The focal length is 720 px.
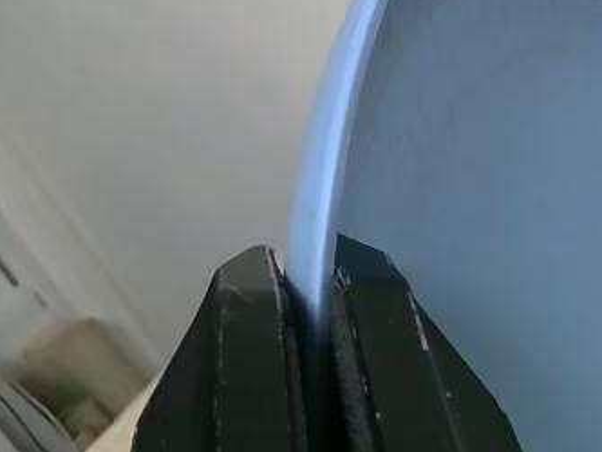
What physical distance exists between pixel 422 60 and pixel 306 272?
0.190 feet

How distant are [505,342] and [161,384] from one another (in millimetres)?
84

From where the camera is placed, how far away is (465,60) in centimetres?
13.2

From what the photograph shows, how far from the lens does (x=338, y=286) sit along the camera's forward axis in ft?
0.259

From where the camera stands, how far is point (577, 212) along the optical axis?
156 mm

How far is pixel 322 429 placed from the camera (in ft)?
0.245

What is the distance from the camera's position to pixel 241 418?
0.209ft

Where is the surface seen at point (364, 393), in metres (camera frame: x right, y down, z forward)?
(0.006, 0.016, 0.068)

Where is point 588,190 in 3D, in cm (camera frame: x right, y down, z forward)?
(6.1, -0.8, 15.9)

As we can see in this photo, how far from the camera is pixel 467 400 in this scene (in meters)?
0.068

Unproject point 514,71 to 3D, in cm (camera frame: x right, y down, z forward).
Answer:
(4.1, -3.0, 14.3)

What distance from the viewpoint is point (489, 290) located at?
0.439 ft

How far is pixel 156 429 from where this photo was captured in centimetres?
6.4

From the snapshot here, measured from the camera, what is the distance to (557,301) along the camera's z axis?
149 mm
